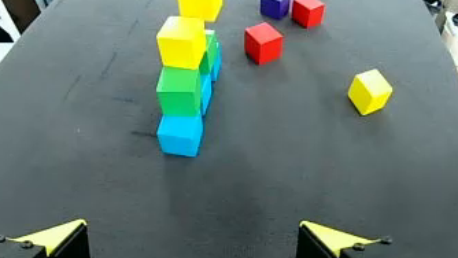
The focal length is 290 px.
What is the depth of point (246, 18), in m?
0.363
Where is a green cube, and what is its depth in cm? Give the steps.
Position in the image: (180, 85)
Endpoints: (178, 69), (178, 115)
Size in pixels = 115 − 69 = 46 px
Real size ≈ 3.7 cm
Depth = focal length × real size ÷ size in pixels = 290 × 3.7 ÷ 46 = 23.3 cm
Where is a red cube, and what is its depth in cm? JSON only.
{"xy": [262, 39], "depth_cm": 29.0}
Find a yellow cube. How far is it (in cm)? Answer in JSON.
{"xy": [368, 92], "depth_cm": 23.5}
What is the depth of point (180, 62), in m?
0.224
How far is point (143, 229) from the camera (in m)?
0.217
